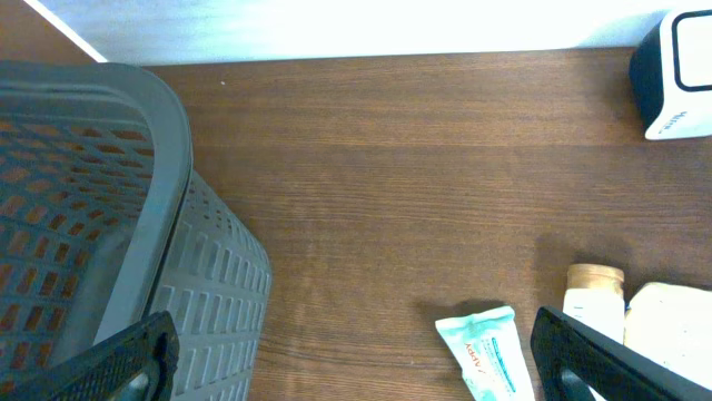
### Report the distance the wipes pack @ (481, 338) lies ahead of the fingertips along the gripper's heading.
~19.2 centimeters

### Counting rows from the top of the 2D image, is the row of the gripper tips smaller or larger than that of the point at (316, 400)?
smaller

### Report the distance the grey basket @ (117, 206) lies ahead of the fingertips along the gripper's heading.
~31.4 centimeters

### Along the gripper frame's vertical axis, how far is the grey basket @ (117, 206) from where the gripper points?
12.4 centimeters down

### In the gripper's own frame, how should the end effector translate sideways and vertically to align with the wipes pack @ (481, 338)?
12.4 centimeters right / 20.8 centimeters down

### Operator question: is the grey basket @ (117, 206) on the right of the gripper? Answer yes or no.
no

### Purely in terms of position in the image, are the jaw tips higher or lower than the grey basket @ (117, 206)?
lower

